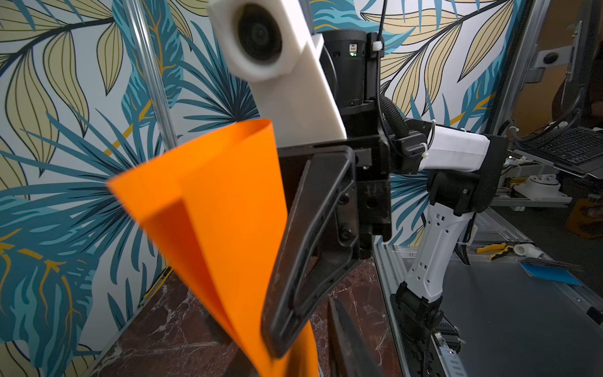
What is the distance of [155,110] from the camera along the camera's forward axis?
699 mm

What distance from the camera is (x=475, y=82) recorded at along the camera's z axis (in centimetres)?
58.5

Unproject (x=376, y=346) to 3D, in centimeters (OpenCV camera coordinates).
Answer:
(18.4, 36.3, 51.5)

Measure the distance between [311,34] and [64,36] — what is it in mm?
677

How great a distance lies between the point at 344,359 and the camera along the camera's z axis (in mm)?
63

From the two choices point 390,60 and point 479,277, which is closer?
point 390,60

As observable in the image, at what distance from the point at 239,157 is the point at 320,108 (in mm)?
72

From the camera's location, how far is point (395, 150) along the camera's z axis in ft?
0.70

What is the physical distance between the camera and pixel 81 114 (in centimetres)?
49.8

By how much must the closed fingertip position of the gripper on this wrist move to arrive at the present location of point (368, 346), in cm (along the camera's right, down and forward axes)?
(16.4, 31.4, 41.9)

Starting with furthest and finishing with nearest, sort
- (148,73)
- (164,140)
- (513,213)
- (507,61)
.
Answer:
1. (513,213)
2. (164,140)
3. (148,73)
4. (507,61)

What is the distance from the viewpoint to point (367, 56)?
187mm

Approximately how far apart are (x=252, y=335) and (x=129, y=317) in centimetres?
80.7

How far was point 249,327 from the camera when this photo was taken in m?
0.06

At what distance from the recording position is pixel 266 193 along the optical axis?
0.07m

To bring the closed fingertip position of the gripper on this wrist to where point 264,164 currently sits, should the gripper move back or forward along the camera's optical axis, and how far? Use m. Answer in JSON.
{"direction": "back", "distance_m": 0.023}

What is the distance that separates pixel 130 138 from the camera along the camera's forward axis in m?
0.62

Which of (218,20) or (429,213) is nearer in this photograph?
(218,20)

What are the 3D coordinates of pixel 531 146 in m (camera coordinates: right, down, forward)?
(0.590, -0.098, 0.538)

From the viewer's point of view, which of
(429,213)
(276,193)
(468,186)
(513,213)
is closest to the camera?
(276,193)

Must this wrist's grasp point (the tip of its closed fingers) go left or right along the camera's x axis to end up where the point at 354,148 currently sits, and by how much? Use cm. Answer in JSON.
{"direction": "right", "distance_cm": 3.2}

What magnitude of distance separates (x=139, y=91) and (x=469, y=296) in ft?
3.75

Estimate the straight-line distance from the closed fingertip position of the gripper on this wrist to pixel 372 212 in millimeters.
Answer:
63

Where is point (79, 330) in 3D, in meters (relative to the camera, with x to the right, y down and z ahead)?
(-0.523, 0.316, 0.496)

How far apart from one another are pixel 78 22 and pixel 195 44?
24.8 cm

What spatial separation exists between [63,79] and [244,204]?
2.246ft

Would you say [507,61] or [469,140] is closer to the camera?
[469,140]
